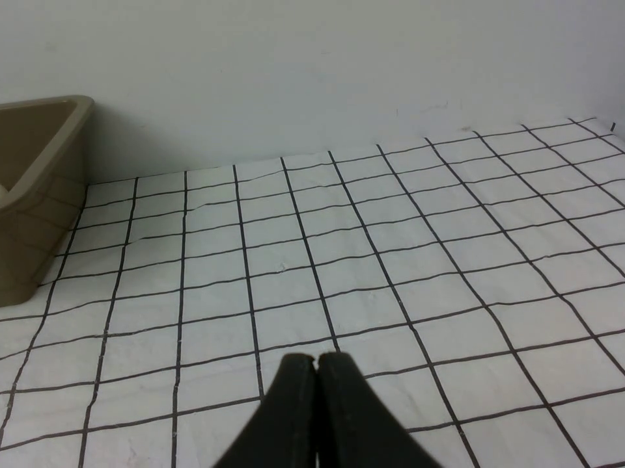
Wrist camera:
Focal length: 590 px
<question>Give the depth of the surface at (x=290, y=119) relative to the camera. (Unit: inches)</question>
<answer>~23.0 inches</answer>
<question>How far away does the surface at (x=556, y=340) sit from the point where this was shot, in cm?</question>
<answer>~34.4 centimeters</answer>
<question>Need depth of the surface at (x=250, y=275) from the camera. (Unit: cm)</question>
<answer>~43.0 centimeters</answer>
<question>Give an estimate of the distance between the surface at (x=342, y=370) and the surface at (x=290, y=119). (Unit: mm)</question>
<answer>~499 millimeters</answer>
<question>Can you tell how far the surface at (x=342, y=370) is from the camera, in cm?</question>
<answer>~10.5 centimeters</answer>
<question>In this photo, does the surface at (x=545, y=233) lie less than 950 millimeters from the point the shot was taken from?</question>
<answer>yes</answer>
